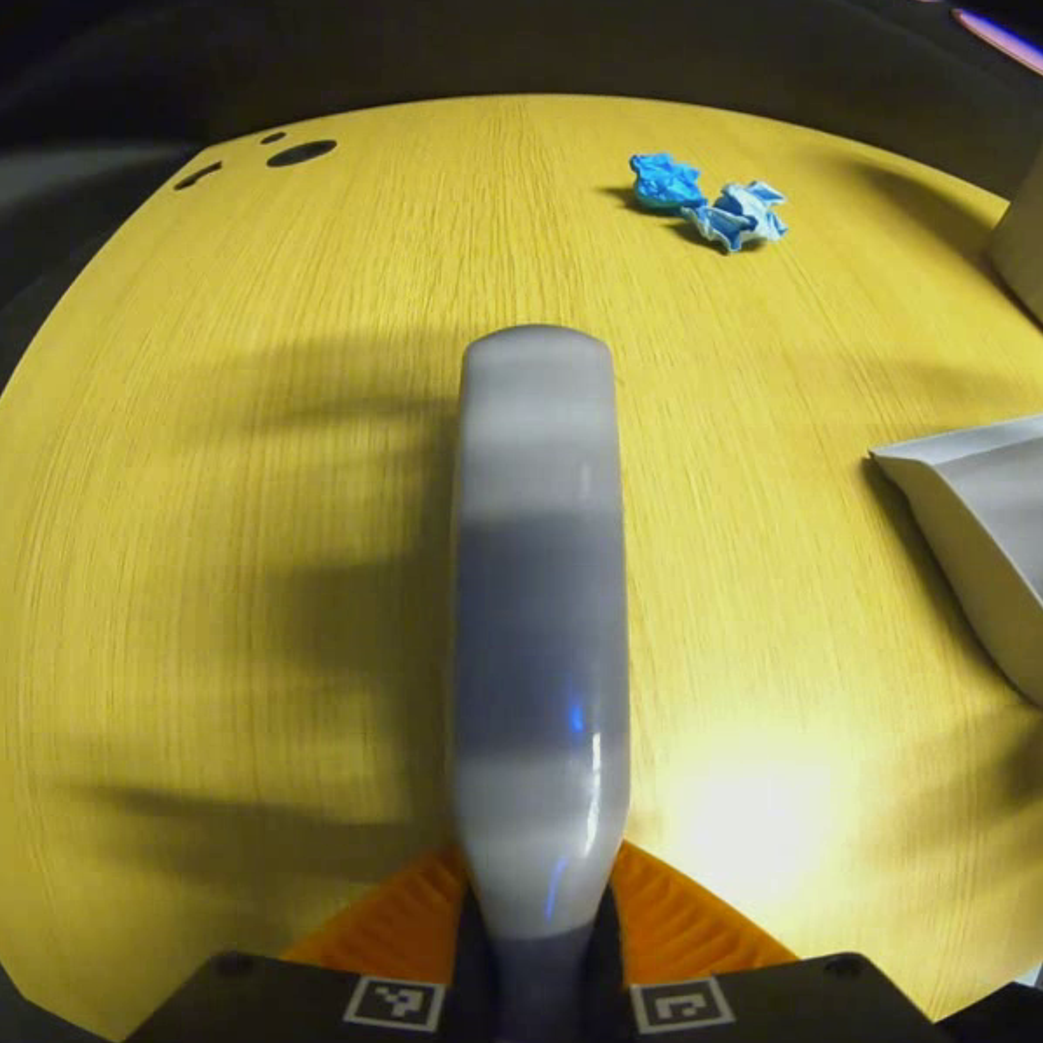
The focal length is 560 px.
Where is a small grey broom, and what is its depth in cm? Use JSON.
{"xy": [541, 614], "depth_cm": 10.1}
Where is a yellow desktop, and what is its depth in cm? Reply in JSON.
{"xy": [213, 564], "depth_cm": 15.6}
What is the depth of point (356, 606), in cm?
15.4
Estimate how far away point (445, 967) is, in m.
0.073
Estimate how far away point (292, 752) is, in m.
0.139
